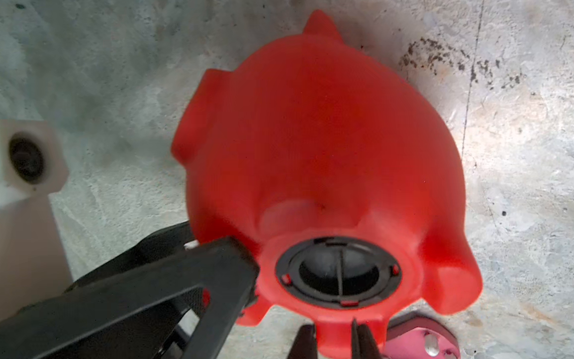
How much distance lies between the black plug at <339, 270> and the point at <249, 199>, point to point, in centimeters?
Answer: Estimated: 4.2 cm.
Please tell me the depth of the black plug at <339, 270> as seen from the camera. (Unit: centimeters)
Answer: The black plug at <339, 270> sits about 12.2 cm away.
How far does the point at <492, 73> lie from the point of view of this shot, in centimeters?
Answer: Approximately 14.8 cm.
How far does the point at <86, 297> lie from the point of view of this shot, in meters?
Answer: Looks like 0.108 m.
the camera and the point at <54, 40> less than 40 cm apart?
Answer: yes
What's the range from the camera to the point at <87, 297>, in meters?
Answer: It's roughly 0.108 m from the lens.
